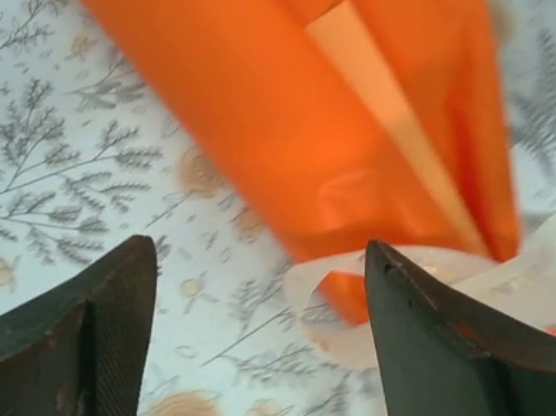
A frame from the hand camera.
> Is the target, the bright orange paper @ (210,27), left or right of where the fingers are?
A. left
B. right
A.
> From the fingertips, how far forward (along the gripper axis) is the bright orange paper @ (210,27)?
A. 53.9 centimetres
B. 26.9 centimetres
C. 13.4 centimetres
C.
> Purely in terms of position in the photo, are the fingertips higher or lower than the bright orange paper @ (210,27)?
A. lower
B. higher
A.
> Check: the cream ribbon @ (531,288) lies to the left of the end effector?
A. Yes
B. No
B.
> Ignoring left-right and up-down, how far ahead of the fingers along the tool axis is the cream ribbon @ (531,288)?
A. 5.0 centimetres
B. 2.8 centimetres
A.
